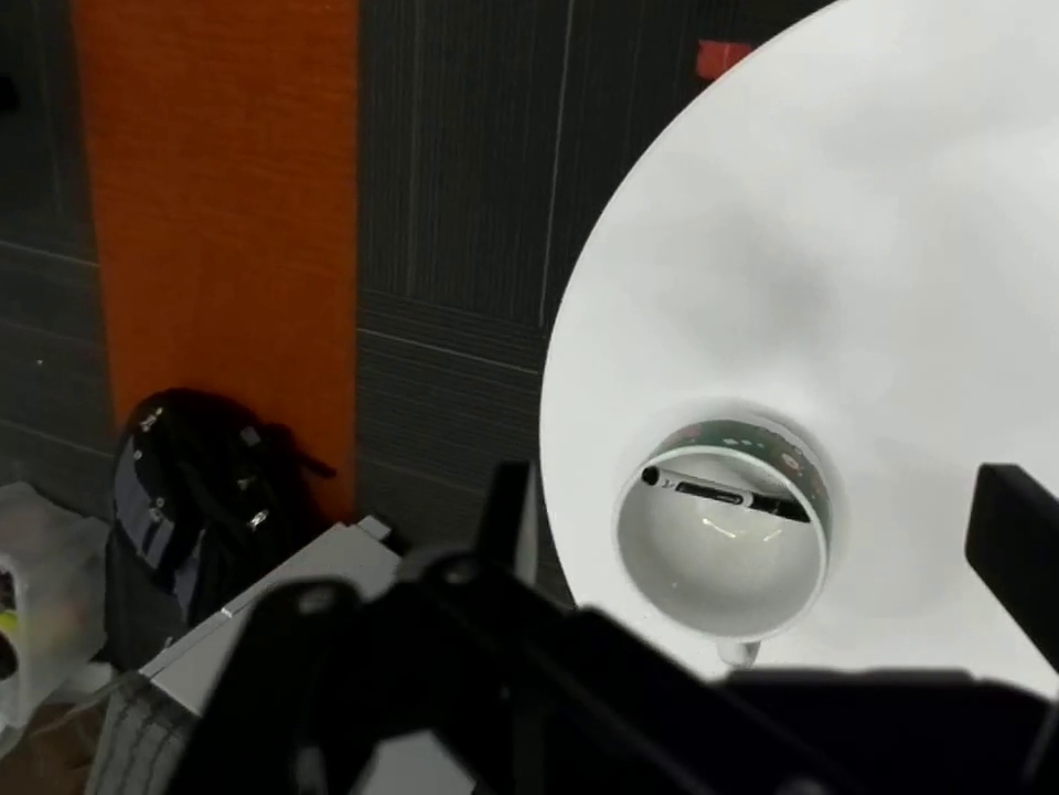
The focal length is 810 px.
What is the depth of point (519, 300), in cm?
132.1
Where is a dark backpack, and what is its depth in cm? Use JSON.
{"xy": [200, 508], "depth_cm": 149.0}
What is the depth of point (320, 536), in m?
1.450
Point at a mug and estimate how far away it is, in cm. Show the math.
Pixel: (724, 562)
Edge pixels: (666, 615), (798, 438)
Span in the image = √((798 − 666)² + (615 − 438)²) = 221 px
True span ≈ 12.7 cm
Depth = focal length × true span / span in the image = 810 × 12.7 / 221 = 46.5 cm
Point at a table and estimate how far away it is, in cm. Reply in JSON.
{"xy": [944, 275], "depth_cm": 43.9}
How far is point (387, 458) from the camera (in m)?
1.513
